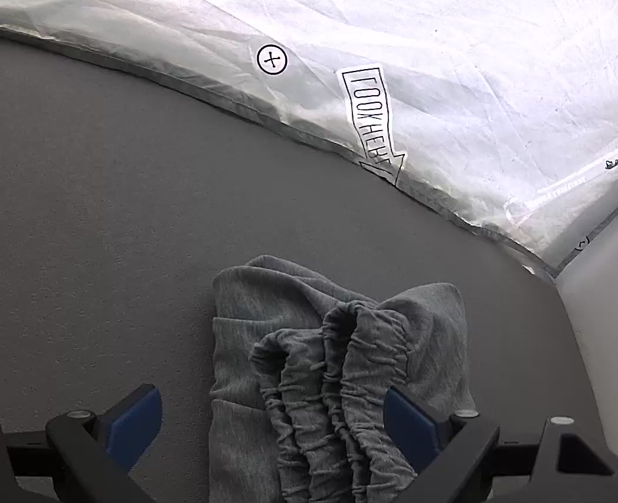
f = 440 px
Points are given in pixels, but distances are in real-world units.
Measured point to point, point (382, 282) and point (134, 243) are 20 centimetres apart.
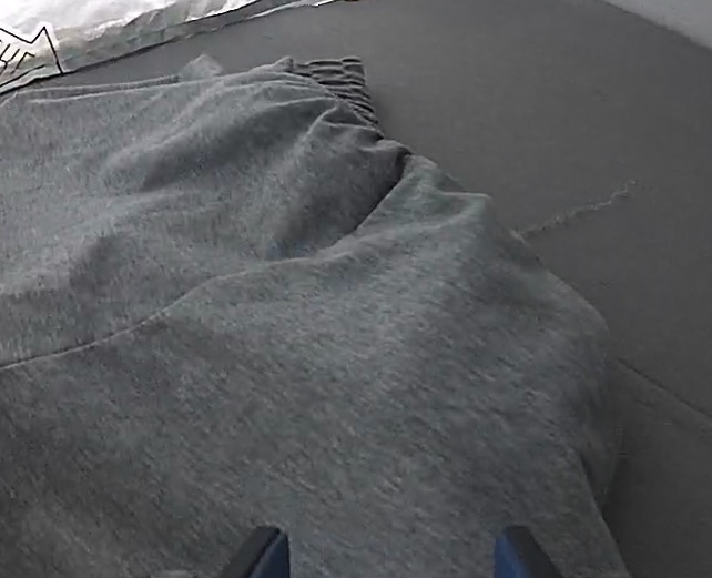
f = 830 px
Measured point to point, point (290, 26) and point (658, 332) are 34 centimetres apart.
